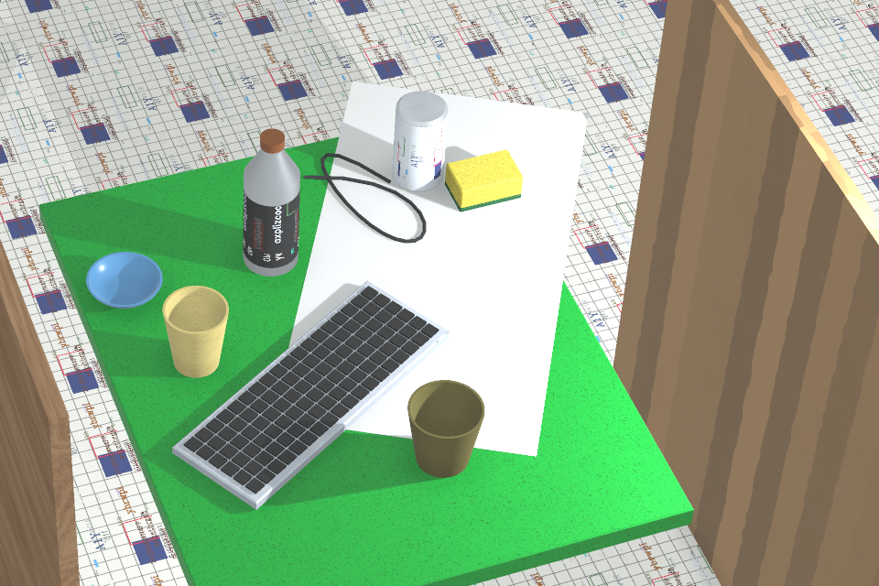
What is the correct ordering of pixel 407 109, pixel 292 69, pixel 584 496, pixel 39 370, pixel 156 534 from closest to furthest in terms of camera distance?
pixel 39 370, pixel 584 496, pixel 407 109, pixel 156 534, pixel 292 69

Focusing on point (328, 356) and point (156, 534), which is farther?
point (156, 534)

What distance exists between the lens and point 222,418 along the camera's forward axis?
3.279m

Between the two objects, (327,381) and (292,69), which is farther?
(292,69)

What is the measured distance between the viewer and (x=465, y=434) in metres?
3.191

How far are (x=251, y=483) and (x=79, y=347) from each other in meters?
1.120

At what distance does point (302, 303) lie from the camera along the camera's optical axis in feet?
11.274

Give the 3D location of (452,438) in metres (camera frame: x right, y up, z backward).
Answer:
(0.015, -0.166, -3.186)

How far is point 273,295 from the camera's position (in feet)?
11.298

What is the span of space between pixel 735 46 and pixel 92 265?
2.805ft

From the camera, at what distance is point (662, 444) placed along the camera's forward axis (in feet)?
13.507

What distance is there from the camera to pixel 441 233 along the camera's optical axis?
3.532m

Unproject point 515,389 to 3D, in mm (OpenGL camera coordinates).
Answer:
(91, -116, -3358)

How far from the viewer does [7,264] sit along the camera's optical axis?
2.841 m

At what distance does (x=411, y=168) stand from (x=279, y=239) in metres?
0.225

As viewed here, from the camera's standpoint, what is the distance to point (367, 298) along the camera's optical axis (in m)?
3.428

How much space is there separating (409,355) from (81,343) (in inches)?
41.15
